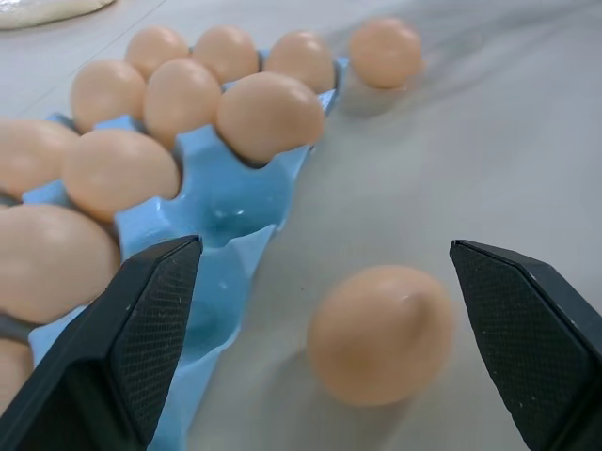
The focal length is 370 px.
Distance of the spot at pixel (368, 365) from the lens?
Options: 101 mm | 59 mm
101 mm
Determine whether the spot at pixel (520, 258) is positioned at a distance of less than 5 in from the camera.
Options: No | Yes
Yes
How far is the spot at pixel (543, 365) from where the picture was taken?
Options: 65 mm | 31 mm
65 mm
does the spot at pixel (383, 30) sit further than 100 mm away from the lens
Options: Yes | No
Yes
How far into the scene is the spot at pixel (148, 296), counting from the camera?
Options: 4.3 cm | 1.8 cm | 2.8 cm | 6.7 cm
6.7 cm
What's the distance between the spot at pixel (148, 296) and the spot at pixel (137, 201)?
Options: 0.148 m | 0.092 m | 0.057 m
0.092 m
